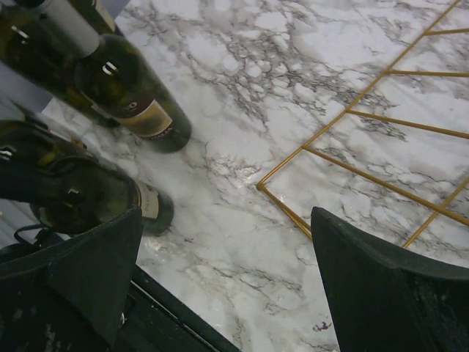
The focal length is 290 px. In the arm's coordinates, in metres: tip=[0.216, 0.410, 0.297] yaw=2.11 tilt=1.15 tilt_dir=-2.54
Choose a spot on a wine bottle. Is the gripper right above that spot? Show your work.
Wine bottle: at (78, 194)
Where the gripper would land: (261, 243)
Error right in the image ≈ -0.145 m
Error up in the image ≈ 0.034 m
Image right, in the arm's axes = (cos(yaw), sin(yaw)) = (cos(2.11), sin(2.11)) = (-0.513, 0.858)
Image up, in the arm's axes = (-sin(yaw), cos(yaw)) = (-0.858, -0.513)
Move = error right * image right + error up * image up = -0.145 * (-0.513, 0.858) + 0.034 * (-0.858, -0.513) = (0.045, -0.142) m
Target = tip + move = (0.216, 0.410) + (0.045, -0.142) = (0.261, 0.268) m
Length of the move = sqrt(0.045^2 + (-0.142)^2) = 0.149 m
Lined up (within 0.02 m)? 0.149 >= 0.02, so no
